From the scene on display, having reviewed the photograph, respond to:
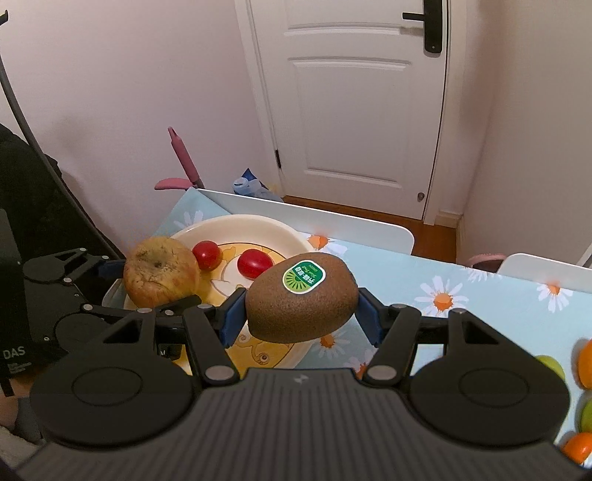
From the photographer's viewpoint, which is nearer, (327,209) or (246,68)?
(246,68)

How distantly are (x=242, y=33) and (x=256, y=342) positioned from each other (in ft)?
3.89

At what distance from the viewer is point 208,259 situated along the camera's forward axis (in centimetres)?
27.7

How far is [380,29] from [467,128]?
0.51 m

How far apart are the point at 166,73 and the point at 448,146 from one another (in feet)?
3.55

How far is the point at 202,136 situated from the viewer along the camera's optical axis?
3.102 ft

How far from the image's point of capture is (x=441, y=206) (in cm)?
120.8

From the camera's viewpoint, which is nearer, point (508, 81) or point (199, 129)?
point (508, 81)

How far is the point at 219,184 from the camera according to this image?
1110mm

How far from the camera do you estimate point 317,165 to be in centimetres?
134.1

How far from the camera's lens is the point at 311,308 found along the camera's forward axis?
0.379ft

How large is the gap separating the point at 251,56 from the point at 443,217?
1.17 metres

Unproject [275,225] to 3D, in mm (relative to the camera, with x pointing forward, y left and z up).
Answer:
(286, 25, 2)

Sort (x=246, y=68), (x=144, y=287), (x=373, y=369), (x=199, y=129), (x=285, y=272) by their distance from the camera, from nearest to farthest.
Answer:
(x=373, y=369) < (x=285, y=272) < (x=144, y=287) < (x=199, y=129) < (x=246, y=68)

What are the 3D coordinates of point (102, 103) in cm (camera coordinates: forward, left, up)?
(53.6, 52.0, 32.7)

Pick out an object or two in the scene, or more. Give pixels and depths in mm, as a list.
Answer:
- black lever handle [429, 25]: 670 mm
- white panelled door [364, 121]: 1074 mm

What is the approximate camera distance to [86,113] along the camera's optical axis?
499 mm

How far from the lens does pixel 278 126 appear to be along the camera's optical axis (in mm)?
1253
